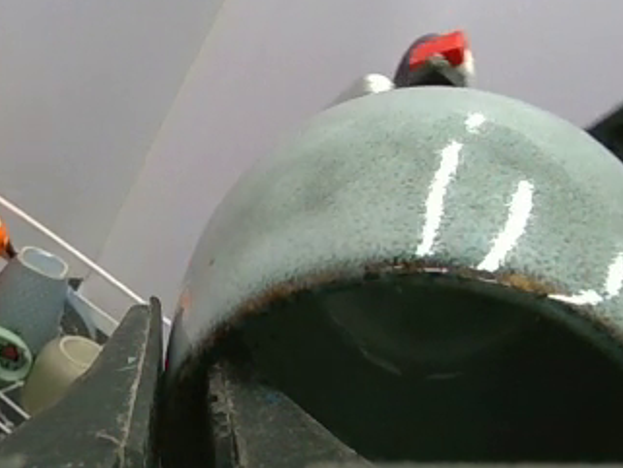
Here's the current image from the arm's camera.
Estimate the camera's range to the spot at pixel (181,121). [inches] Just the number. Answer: 34.2
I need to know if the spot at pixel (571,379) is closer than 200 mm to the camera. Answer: Yep.
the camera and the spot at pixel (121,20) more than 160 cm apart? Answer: Nope.
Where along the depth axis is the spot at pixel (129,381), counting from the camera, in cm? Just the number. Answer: 10.4
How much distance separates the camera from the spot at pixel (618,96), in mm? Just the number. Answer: 645
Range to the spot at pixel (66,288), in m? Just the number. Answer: 0.583
